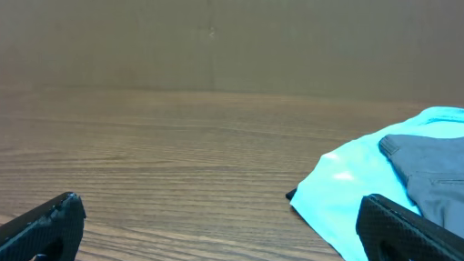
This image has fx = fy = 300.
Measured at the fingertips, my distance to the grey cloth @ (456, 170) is 15 in.
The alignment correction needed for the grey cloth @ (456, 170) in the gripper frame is 11 in to the right and 6 in down.
